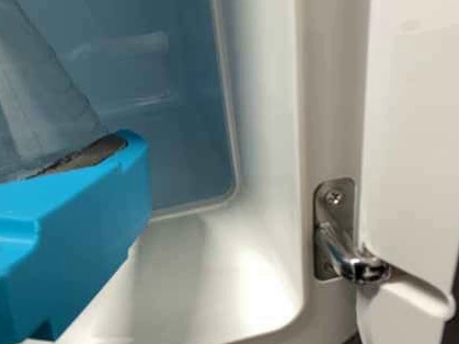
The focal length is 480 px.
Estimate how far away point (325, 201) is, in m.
0.134
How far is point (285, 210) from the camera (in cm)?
14.8
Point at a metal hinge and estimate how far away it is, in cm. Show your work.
Pixel: (345, 260)
Endpoints: (352, 180), (352, 282)
Size in pixels = 282 - 180 = 102 px
True size ~ 2.7 cm
Depth = focal length * true size / size in pixels = 480 * 2.7 / 102 = 12.7 cm
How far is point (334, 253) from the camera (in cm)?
13.1
